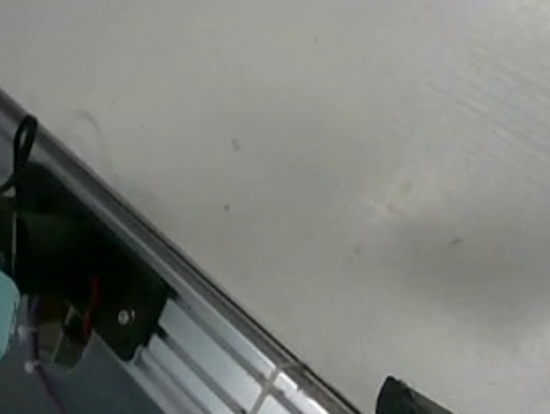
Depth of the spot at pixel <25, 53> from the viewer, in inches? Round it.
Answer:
27 inches
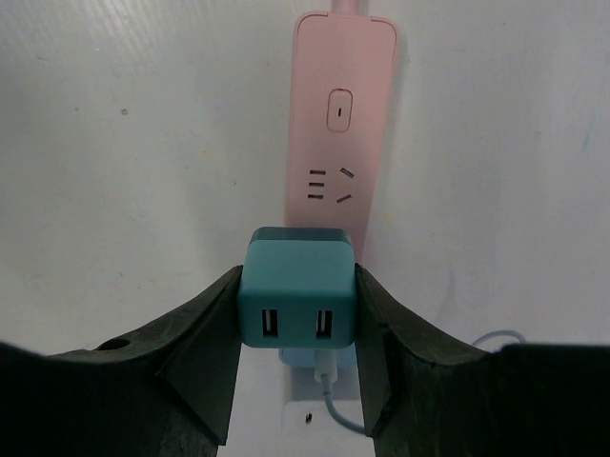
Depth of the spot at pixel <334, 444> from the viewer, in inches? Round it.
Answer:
13 inches
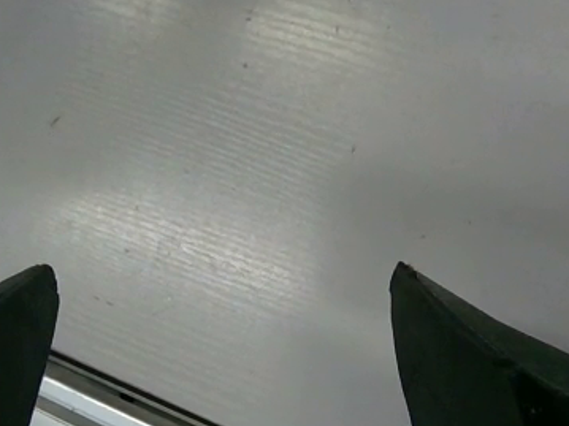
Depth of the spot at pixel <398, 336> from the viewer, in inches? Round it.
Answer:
6 inches
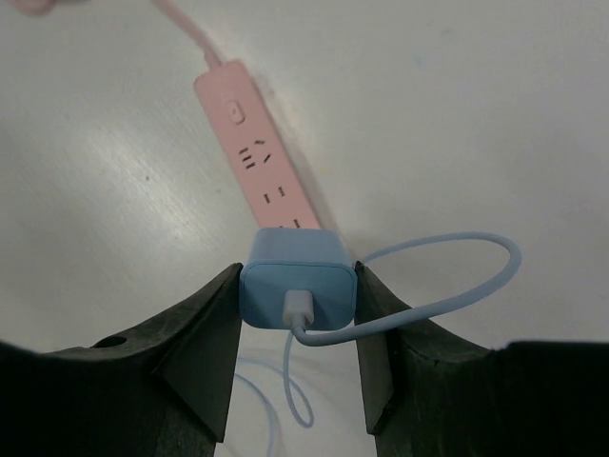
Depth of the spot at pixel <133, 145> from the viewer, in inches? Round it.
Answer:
13 inches
